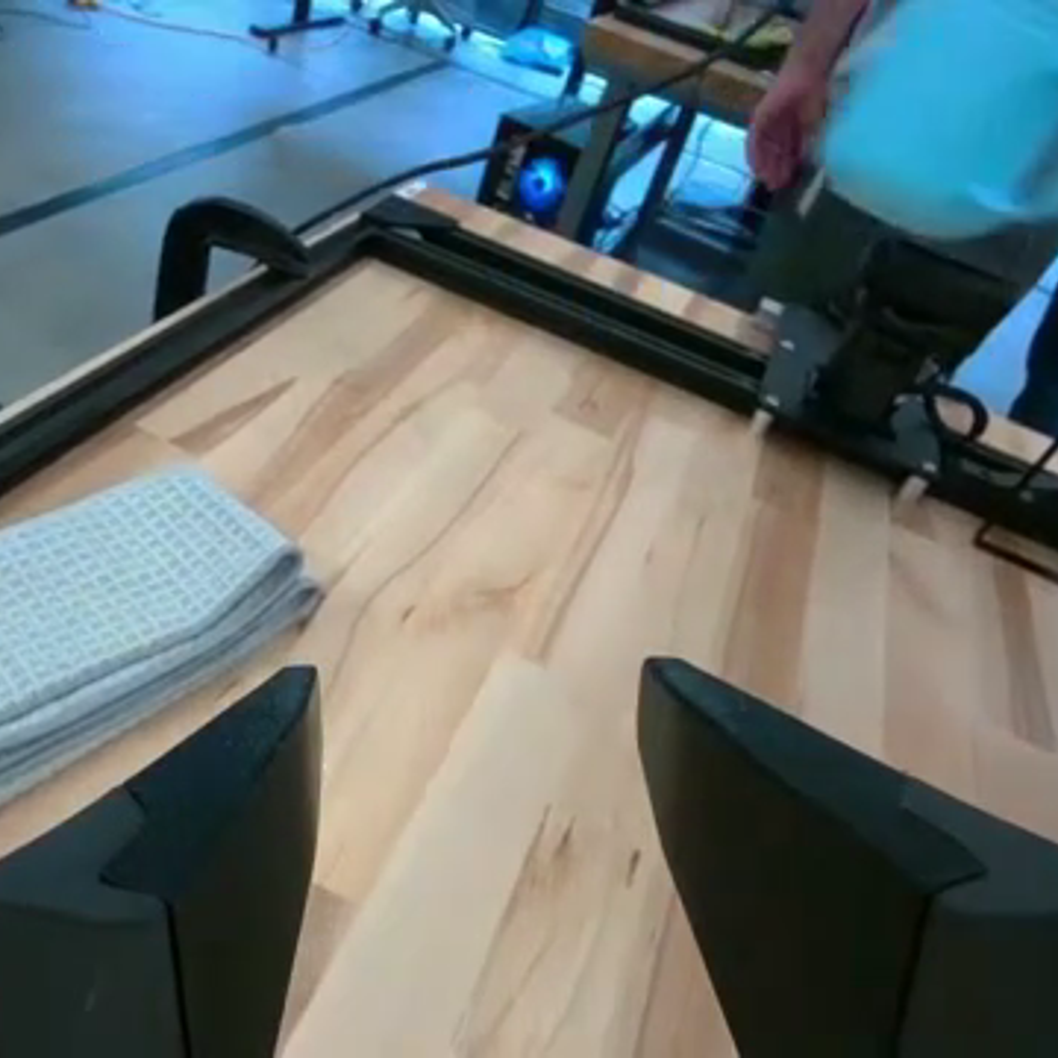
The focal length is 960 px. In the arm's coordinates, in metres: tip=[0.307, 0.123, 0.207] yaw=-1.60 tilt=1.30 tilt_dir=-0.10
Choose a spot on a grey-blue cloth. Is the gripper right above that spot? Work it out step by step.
Grey-blue cloth: pixel (10, 645)
Going straight down, the gripper lands: below the picture
Error right in the picture ≈ -0.106 m
Error up in the picture ≈ 0.175 m
Picture right, in the arm's axes = (cos(yaw), sin(yaw)) = (cos(-1.60), sin(-1.60)) = (-0.029, -1.000)
Picture up, in the arm's axes = (-sin(yaw), cos(yaw)) = (1.000, -0.029)
Move = error right × picture right + error up × picture up = -0.106 × (-0.029, -1.000) + 0.175 × (1.000, -0.029) = (0.178, 0.101) m
Goal = tip + move = (0.307, 0.123) + (0.178, 0.101) = (0.485, 0.224) m
Length of the move = √(0.178² + 0.101²) = 0.205 m
Lined up (within 0.02 m)? 0.205 ≥ 0.02, so no
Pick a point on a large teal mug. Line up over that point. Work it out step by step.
Large teal mug: pixel (977, 145)
Going straight down, the gripper lands: below the picture
Error right in the picture ≈ 0.244 m
Error up in the picture ≈ 0.356 m
Picture right, in the arm's axes = (cos(yaw), sin(yaw)) = (cos(-1.60), sin(-1.60)) = (-0.029, -1.000)
Picture up, in the arm's axes = (-sin(yaw), cos(yaw)) = (1.000, -0.029)
Move = error right × picture right + error up × picture up = 0.244 × (-0.029, -1.000) + 0.356 × (1.000, -0.029) = (0.349, -0.254) m
Goal = tip + move = (0.307, 0.123) + (0.349, -0.254) = (0.656, -0.131) m
Length of the move = √(0.349² + (-0.254)²) = 0.432 m
Lined up already (within 0.02 m)? 0.432 ≥ 0.02, so no
